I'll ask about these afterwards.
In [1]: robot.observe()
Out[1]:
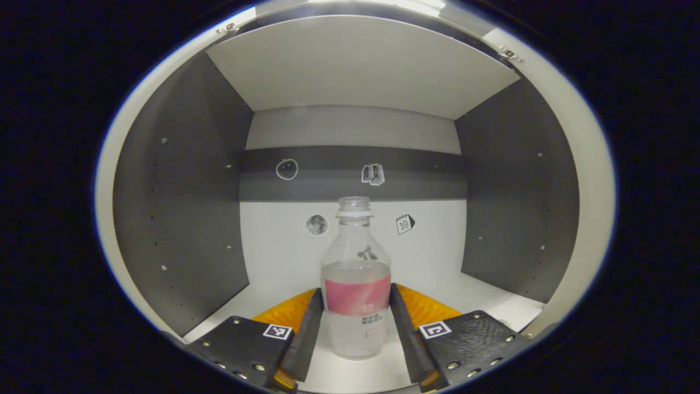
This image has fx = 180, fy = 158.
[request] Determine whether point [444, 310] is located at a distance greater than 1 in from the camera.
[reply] Yep
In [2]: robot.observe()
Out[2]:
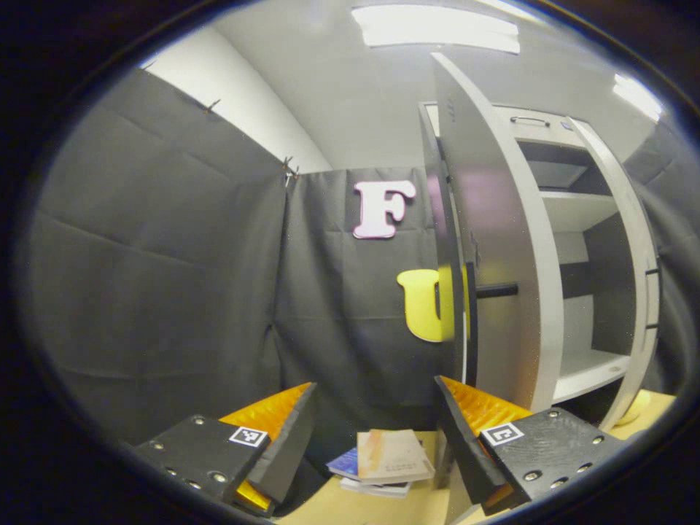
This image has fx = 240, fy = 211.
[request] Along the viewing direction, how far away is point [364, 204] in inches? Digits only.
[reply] 42.4
